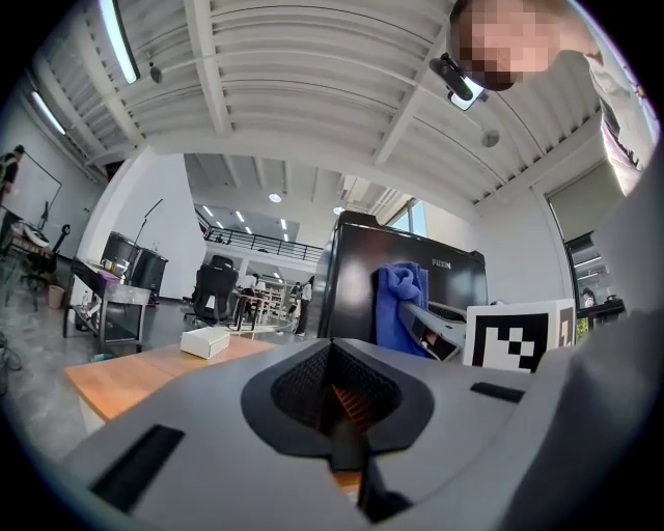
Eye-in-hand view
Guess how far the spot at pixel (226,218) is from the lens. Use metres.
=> Around 5.32 m.
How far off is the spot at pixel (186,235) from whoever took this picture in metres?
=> Somewhere near 3.39 m.
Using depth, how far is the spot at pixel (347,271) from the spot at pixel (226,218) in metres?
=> Looks like 6.70 m.
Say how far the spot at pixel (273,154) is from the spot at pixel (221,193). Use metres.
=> About 4.75 m apart.
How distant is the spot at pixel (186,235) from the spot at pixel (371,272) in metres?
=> They're about 5.15 m apart.
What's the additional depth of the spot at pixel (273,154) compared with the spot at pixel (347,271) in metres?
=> The gap is 1.33 m.
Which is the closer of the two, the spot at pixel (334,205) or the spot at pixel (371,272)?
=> That would be the spot at pixel (371,272).
